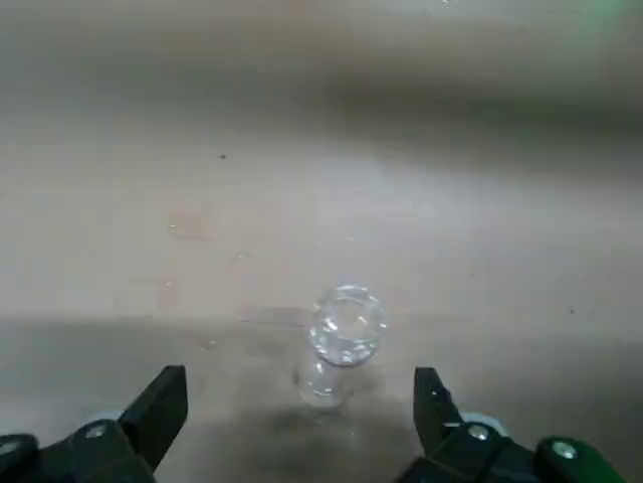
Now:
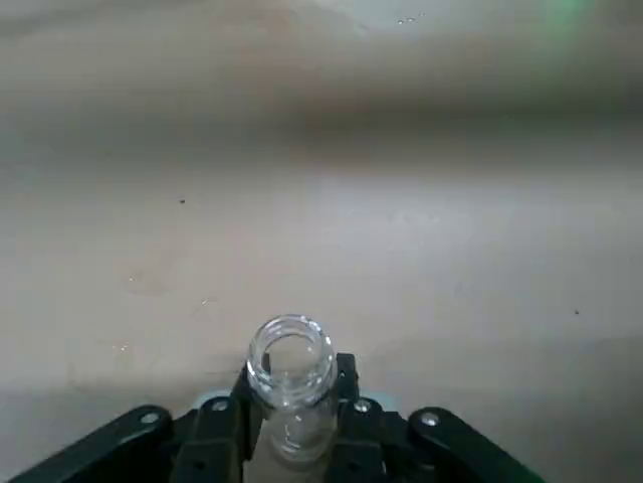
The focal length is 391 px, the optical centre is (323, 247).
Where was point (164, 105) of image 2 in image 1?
[205, 57]
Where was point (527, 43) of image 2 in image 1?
[564, 46]
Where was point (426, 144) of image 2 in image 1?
[457, 135]
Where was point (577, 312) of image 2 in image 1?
[574, 311]
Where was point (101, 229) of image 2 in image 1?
[144, 175]
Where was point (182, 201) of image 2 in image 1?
[222, 157]
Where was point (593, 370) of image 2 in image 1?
[580, 363]
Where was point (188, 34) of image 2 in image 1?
out of view
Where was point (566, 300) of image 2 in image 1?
[566, 299]
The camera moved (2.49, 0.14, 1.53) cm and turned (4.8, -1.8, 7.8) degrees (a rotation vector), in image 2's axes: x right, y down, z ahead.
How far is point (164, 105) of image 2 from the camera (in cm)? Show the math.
Same point in image 1: (205, 57)
Lens distortion: small
With the camera's turn undone = (205, 57) rotated by (-4.8, 1.8, -7.8) degrees = (201, 113)
Parallax in x = 201 - 164 = 37 px
Pixels from centre = 201 - 323 = -122 px
Depth = (focal length × move right - pixels from centre × move ahead) / parallax = (391 × 2.49 - (-122) × 1.53) / 37 = (973.59 - (-186.66)) / 37 = 1160.25 / 37 = 31.4 cm
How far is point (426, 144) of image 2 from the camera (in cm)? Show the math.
Same point in image 1: (457, 135)
Lens distortion: small
With the camera's turn undone = (457, 135) rotated by (-4.8, 1.8, -7.8) degrees = (454, 151)
Parallax in x = 454 - 426 = 28 px
Pixels from centre = 454 - 323 = 131 px
Depth = (focal length × move right - pixels from centre × move ahead) / parallax = (391 × 2.49 - 131 × 1.53) / 28 = (973.59 - 200.43) / 28 = 773.16 / 28 = 27.6 cm
